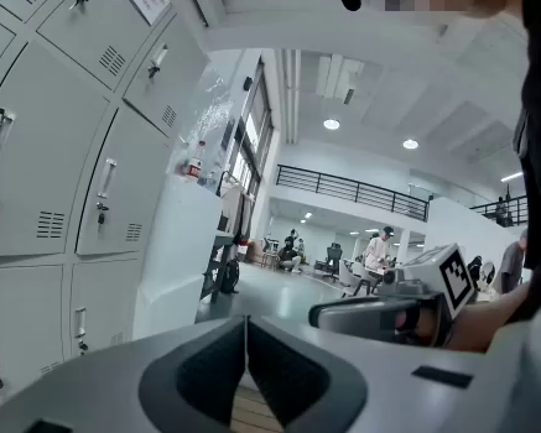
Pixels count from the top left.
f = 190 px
Estimate depth: the spot at x=285, y=215. [meters] Round it.
around 5.7 metres
the spot at x=310, y=186 further than 2.8 metres from cam
Answer yes or no.
yes
How far apart are the spot at x=301, y=333 and the spot at x=310, y=186 in real space, point to point (meters)? Round it.
around 5.9 metres
